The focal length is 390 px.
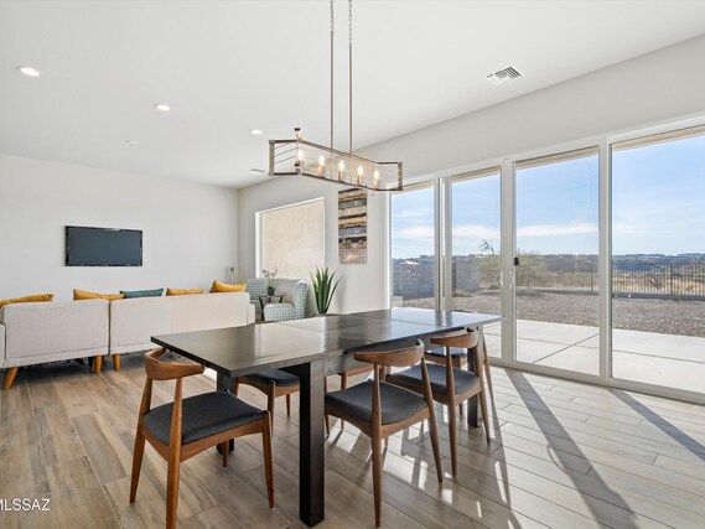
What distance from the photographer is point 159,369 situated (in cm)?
156

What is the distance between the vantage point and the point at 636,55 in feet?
10.9

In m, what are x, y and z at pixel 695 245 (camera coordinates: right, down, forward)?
(2.73, -0.15, 3.21)

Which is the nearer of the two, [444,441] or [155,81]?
[444,441]

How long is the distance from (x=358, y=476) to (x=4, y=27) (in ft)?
12.7

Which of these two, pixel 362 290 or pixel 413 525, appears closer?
pixel 413 525

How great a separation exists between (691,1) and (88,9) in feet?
13.3

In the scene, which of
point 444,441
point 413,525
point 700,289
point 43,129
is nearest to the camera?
point 413,525

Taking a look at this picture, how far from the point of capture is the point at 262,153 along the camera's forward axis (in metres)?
5.90

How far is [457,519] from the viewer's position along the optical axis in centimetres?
169

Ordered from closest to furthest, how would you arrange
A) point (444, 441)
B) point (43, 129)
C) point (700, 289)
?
point (444, 441) → point (700, 289) → point (43, 129)

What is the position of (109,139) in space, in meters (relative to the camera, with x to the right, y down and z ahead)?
(-3.32, -1.71, 5.19)

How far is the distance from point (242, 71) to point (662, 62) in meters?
3.50

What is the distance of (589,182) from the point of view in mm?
3711

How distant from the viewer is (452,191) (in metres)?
4.68

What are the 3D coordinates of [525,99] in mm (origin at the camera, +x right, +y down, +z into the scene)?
(1751, -1671, 4008)

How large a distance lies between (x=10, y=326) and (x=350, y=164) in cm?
341

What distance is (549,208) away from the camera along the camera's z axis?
3.95 meters

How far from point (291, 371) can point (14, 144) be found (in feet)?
20.2

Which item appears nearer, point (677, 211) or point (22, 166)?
point (677, 211)

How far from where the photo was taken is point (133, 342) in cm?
414

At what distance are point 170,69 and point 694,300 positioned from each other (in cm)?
481

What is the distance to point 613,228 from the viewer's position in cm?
354
